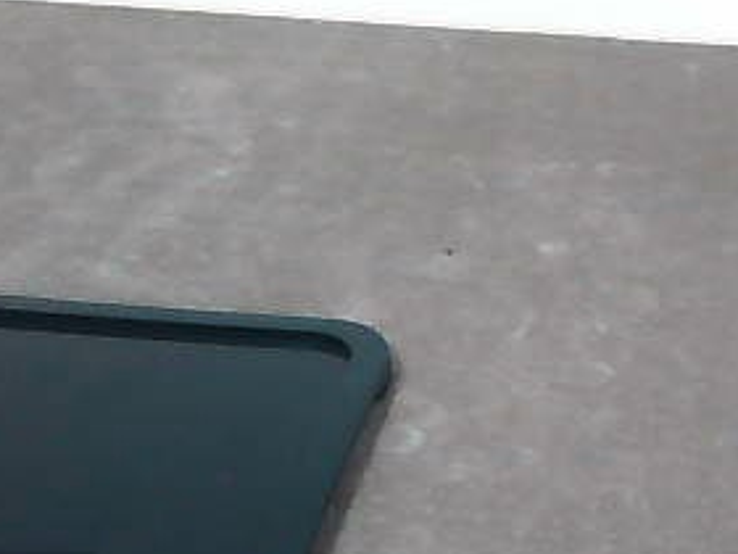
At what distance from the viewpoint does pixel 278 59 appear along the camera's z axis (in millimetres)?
670

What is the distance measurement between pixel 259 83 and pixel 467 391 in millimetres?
305

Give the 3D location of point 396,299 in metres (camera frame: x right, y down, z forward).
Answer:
(0.010, 0.008, 0.431)

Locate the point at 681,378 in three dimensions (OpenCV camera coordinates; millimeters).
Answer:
(100, 32, 374)

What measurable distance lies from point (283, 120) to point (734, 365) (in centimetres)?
28.2

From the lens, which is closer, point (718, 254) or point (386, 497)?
point (386, 497)

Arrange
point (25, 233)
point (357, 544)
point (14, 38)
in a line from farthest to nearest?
point (14, 38), point (25, 233), point (357, 544)

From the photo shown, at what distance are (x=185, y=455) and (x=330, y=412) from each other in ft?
0.142

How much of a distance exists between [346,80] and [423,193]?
0.145m

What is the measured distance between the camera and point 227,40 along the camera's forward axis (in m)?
0.700

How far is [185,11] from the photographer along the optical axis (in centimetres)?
74.8

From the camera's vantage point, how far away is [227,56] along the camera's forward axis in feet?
2.218

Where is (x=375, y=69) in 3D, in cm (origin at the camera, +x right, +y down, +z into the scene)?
(0.5, -10.9, 65.4)

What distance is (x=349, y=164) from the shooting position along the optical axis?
54.1 centimetres

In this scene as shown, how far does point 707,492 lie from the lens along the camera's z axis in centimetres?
32.2

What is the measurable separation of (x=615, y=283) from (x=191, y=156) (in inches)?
8.34

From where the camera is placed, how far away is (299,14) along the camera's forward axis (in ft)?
2.401

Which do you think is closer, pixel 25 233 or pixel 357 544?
pixel 357 544

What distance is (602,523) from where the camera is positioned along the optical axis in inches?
12.34

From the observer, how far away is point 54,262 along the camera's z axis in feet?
1.530

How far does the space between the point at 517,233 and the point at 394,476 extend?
164 mm

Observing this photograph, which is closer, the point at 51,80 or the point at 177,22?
the point at 51,80

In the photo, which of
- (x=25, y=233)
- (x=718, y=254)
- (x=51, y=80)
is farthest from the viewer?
(x=51, y=80)
